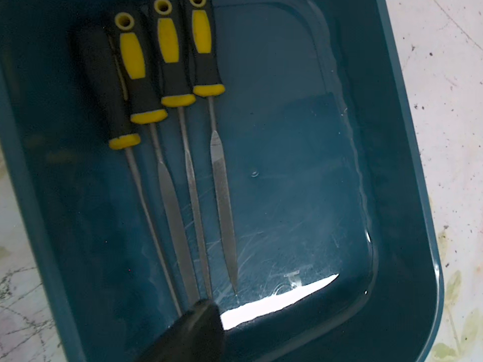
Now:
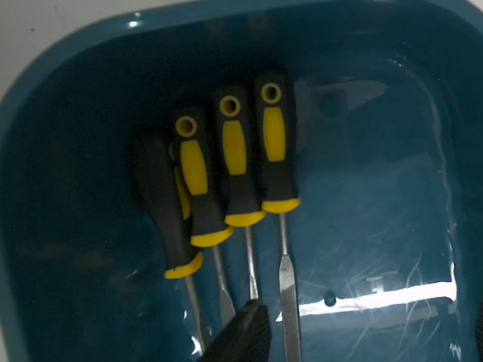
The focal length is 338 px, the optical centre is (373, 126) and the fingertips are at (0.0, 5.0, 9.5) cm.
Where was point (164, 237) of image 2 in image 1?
[109, 117]
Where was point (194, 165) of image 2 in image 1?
[133, 53]
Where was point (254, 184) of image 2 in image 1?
[185, 72]
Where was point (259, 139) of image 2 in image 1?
[188, 34]
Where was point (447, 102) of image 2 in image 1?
[333, 16]
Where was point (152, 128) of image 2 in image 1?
[93, 23]
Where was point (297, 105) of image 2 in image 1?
[216, 17]
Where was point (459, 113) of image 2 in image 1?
[340, 21]
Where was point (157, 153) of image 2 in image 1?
[99, 42]
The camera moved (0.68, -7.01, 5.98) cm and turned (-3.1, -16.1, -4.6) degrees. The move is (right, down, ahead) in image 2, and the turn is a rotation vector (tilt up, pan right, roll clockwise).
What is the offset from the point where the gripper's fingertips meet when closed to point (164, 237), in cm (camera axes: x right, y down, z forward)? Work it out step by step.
Match in image 1: (109, 117)
Lens distortion: small
Without the rotation = (109, 117) rotated by (3.1, 16.1, 4.6) degrees = (238, 87)
Shift in y = 87 - 237 = -150 px
Pixels from centre = 87 - 126 = -39 px
Depth = (focal length * move down - pixels from centre * move ahead) / shift = (338 * (-7.01) - (-39) * 5.98) / (-150) = (-2369.38 - (-233.22)) / (-150) = -2136.16 / (-150) = 14.2 cm
Right of the camera: about -8.7 cm
Down from the camera: about 4.4 cm
From the fingertips = (right, down, depth) - fingertips = (-8.7, 4.4, 14.2) - (0.0, 5.0, 9.5) = (-8.7, -0.6, 4.7) cm
Between the fingers? no
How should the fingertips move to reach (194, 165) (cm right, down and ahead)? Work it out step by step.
Match in image 1: (133, 53)
Lens distortion: small
Without the rotation = (133, 53) rotated by (3.1, 16.1, 4.6) degrees = (259, 32)
Shift in y = 32 - 165 = -133 px
Pixels from centre = 32 - 126 = -94 px
Depth = (focal length * move down - pixels from centre * move ahead) / shift = (338 * (-7.01) - (-94) * 5.98) / (-133) = (-2369.38 - (-562.12)) / (-133) = -1807.26 / (-133) = 13.6 cm
Right of the camera = (x - centre x) * depth / focal length = (194 - 373) * 13.6 / 338 = -7.2 cm
Down from the camera = (y - centre y) * depth / focal length = (165 - 126) * 13.6 / 338 = 1.6 cm
From the fingertips = (right, down, depth) - fingertips = (-7.2, 1.6, 13.6) - (0.0, 5.0, 9.5) = (-7.2, -3.4, 4.1) cm
Between the fingers? no
